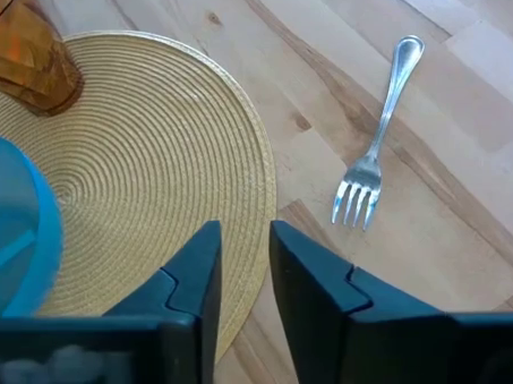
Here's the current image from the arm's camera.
Where does the silver fork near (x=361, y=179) sit, left or right, with respect to the gripper? Reply in plain English. -> From what I can see, right.
In the direction the gripper is pointing, how far off is the silver fork? I need it in inches. Reply in plain English. -> I'd say 6.3 inches.
